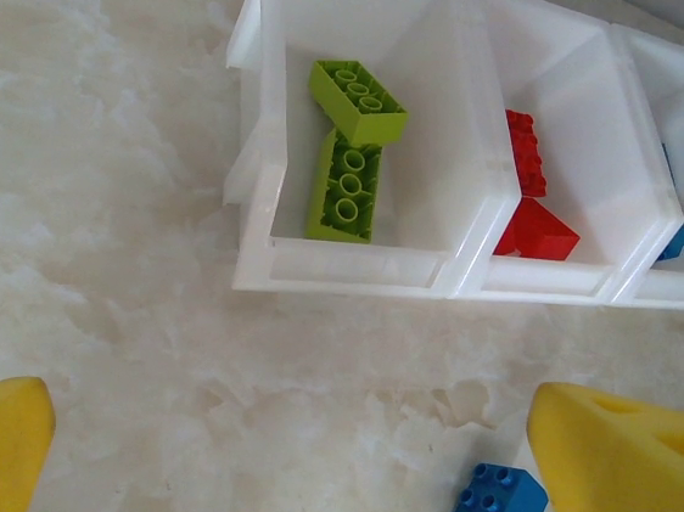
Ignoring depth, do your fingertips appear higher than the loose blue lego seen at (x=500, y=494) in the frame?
yes
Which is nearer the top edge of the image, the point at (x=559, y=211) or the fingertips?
the point at (x=559, y=211)
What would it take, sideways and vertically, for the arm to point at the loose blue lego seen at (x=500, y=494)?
right by 10.6 centimetres and down by 15.2 centimetres
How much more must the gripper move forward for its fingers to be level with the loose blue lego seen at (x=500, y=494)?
8.7 centimetres
